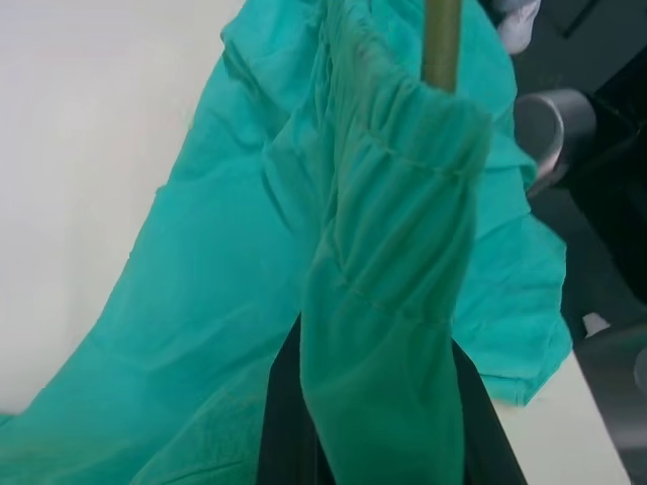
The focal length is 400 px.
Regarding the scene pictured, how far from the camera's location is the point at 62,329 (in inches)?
7.99

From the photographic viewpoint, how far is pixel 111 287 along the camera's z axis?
8.17 inches

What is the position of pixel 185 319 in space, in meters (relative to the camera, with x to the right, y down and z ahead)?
(-0.060, 0.032, 0.173)

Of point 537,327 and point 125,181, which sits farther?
point 125,181

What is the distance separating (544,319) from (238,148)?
0.152 meters

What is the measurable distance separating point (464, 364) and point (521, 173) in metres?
0.127

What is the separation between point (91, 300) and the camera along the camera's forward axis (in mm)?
208

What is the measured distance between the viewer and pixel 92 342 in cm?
18.6

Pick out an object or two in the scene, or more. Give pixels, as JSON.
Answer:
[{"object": "hanger wire", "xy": [442, 41]}]

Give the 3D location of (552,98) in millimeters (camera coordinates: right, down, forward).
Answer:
(215, -139, 370)

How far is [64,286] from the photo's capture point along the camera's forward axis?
21.2cm

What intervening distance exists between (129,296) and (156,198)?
52 millimetres

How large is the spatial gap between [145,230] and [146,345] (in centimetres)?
6.2

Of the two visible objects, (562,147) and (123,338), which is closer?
(123,338)

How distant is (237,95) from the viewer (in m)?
0.201

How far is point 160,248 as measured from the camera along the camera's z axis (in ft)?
0.613

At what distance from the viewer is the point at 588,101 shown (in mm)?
362

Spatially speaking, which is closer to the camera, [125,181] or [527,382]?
[527,382]
